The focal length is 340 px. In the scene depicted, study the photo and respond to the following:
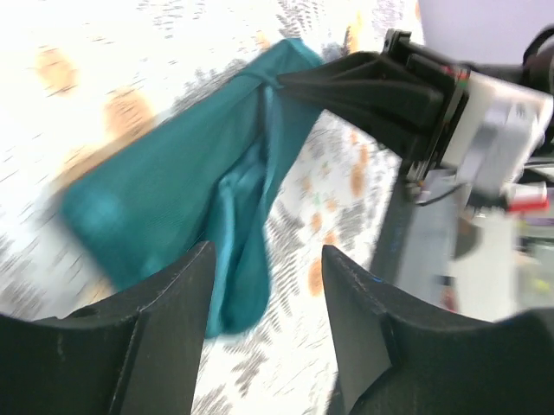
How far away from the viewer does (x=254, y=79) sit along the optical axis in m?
0.244

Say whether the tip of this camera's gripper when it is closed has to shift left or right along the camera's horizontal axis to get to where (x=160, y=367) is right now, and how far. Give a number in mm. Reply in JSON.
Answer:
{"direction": "left", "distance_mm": 25}

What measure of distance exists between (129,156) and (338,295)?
0.404ft

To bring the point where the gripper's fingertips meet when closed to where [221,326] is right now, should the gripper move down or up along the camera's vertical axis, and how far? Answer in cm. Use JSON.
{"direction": "down", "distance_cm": 5.6}

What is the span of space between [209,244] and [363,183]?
341mm

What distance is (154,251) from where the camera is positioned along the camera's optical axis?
0.178 m

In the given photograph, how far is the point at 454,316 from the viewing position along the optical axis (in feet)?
0.238

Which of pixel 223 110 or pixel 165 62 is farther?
pixel 223 110

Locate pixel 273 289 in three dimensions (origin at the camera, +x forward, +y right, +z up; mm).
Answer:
(286, 3, -66)

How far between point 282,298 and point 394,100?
0.596 ft

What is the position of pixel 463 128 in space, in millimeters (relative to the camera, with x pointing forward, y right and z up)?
(214, 123, 52)

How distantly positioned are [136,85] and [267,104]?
104 mm

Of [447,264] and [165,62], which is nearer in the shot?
[165,62]

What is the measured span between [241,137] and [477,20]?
0.721 meters

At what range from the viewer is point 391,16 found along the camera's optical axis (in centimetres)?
53.7

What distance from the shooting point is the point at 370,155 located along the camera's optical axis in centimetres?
46.4

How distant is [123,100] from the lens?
176mm

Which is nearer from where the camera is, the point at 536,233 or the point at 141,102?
the point at 141,102

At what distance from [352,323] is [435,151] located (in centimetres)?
18.2

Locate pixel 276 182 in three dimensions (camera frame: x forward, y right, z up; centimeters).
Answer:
(27.1, 0.5, 2.2)

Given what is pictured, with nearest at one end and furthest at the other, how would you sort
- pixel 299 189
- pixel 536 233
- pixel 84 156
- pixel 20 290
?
1. pixel 20 290
2. pixel 84 156
3. pixel 299 189
4. pixel 536 233

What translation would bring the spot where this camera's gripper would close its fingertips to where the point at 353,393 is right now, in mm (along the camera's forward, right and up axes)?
(-56, 25, -33)

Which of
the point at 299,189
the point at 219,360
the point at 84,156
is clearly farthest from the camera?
the point at 299,189

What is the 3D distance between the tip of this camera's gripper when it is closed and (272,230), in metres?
0.133

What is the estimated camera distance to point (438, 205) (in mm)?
868

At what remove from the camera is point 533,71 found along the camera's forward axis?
0.222 meters

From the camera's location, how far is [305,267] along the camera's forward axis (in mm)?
328
